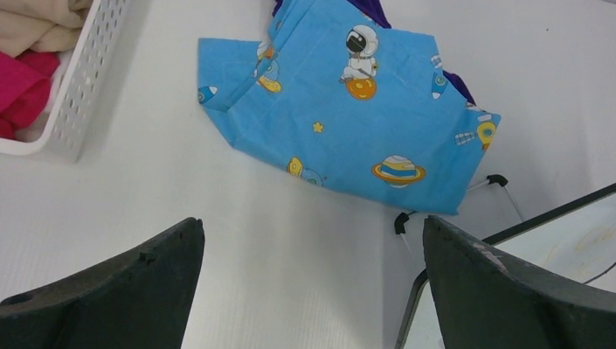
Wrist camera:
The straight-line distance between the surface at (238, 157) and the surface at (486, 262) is 33.3 cm.
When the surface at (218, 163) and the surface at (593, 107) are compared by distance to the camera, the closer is the surface at (218, 163).
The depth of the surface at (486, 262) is 9.4 cm.
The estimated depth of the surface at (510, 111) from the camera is 49.0 cm.
